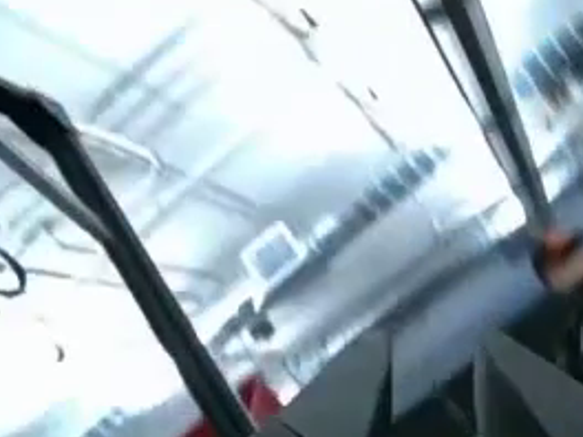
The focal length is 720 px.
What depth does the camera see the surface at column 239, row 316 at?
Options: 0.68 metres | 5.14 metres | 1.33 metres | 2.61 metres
2.61 metres
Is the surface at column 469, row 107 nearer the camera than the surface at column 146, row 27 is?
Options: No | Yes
No
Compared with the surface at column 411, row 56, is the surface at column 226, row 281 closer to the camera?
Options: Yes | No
No
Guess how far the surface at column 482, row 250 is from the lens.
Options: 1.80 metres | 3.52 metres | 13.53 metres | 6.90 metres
3.52 metres
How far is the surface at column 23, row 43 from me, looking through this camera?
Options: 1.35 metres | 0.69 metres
1.35 metres
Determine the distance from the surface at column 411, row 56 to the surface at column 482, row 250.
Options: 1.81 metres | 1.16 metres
1.81 metres
